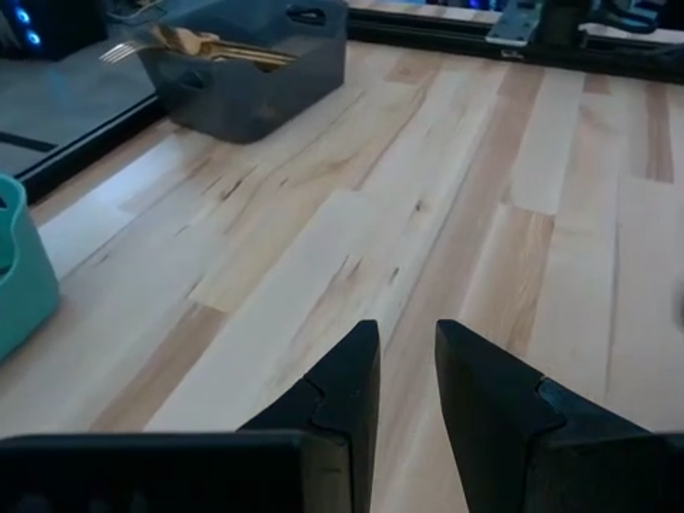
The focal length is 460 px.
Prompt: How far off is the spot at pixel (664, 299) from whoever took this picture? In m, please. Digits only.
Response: 0.283

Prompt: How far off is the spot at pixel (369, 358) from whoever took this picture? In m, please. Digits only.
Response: 0.083

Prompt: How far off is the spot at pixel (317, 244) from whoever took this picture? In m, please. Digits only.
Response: 0.340

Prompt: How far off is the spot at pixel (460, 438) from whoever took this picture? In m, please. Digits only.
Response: 0.084

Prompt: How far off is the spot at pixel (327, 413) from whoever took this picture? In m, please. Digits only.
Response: 0.063

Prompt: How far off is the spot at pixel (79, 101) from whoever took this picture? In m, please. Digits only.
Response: 2.411

